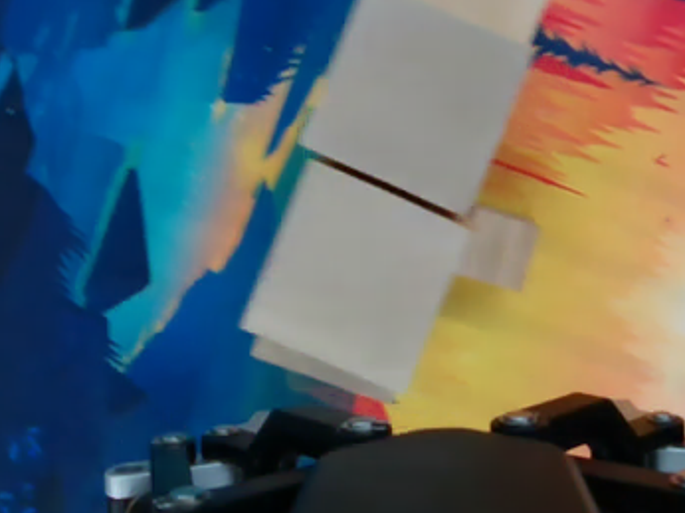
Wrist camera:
Prompt: Quick one: is the block at column 428, row 74 under 30 mm wide?
Response: no

